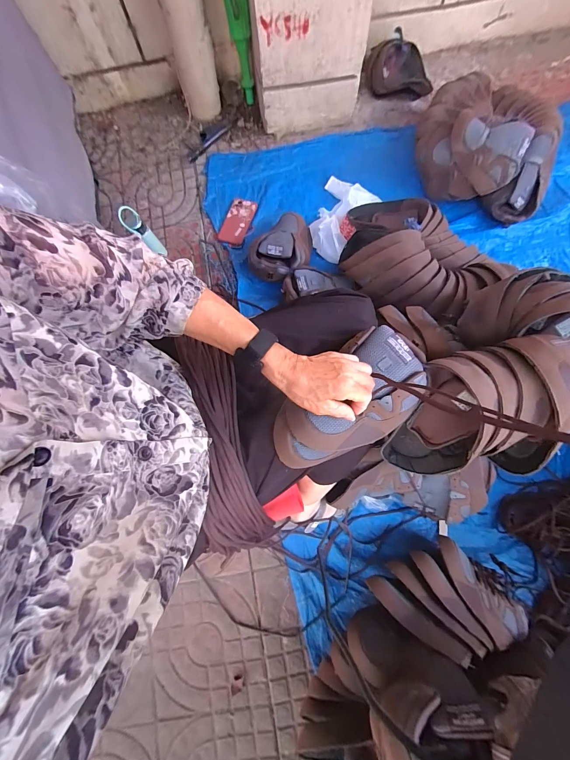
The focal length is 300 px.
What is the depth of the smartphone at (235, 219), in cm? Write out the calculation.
Opposite edges: (249, 200), (228, 244)
Physical span across the line of sight ≈ 15.1 cm
Span in the image = sqrt((249 - 228)^2 + (244 - 200)^2) = 49 px
Distance = focal length * physical span / span in the image = 300 * 15.1 / 49 = 92.4 cm
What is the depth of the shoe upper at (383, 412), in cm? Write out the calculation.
Opposite edges: (283, 463), (410, 347)
Physical span across the line of sight ≈ 22.8 cm
Span in the image = sqrt((410 - 283)^2 + (463 - 347)^2) = 172 px
Distance = focal length * physical span / span in the image = 300 * 22.8 / 172 = 39.8 cm
